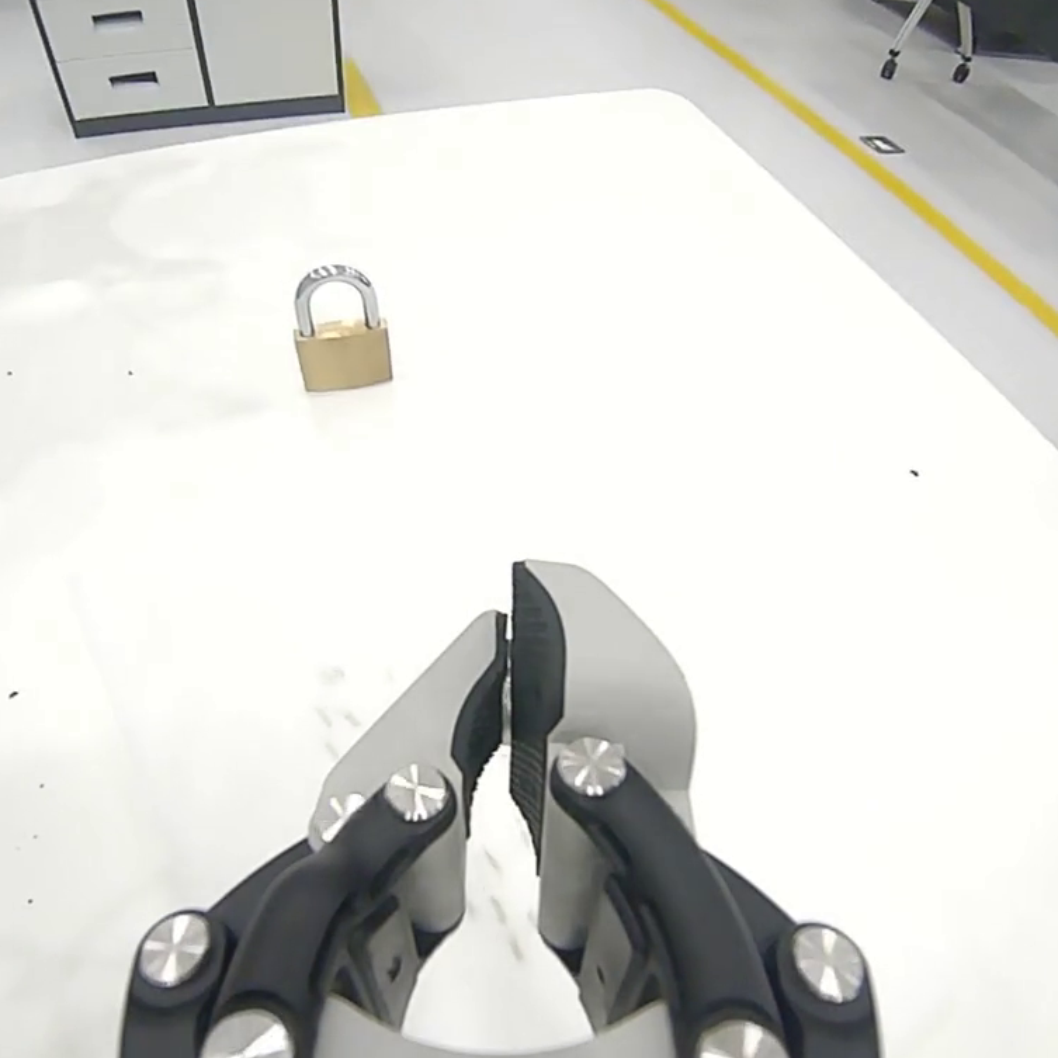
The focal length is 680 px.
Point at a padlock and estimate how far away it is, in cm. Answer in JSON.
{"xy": [340, 356], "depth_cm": 32.6}
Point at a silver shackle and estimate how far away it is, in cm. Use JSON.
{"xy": [315, 278], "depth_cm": 30.5}
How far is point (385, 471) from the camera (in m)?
0.314
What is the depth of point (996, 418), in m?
0.351
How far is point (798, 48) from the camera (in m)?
2.517
